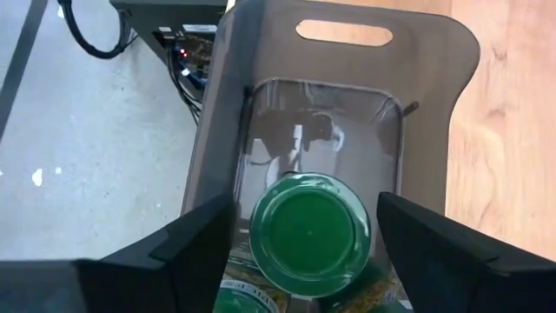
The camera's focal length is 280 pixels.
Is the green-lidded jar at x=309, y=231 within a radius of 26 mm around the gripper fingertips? Yep
